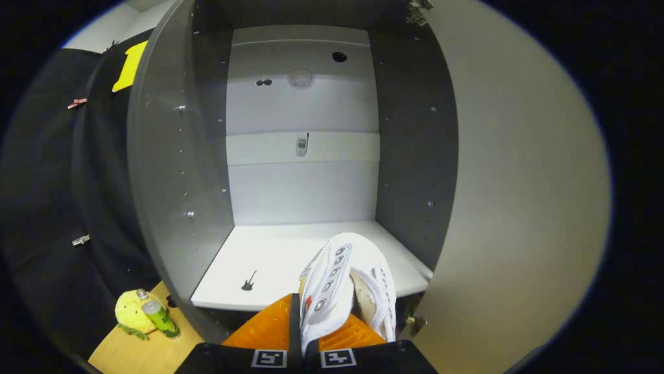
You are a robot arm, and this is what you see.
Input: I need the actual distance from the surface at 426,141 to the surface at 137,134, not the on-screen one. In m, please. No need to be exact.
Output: approx. 0.38 m
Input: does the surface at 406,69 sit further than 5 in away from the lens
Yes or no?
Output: yes
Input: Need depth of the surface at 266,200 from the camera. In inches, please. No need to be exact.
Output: approx. 19 in
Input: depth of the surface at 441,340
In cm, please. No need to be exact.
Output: approx. 19 cm
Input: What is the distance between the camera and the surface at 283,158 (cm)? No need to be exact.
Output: approx. 46 cm
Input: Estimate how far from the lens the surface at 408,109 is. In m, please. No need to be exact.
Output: approx. 0.35 m
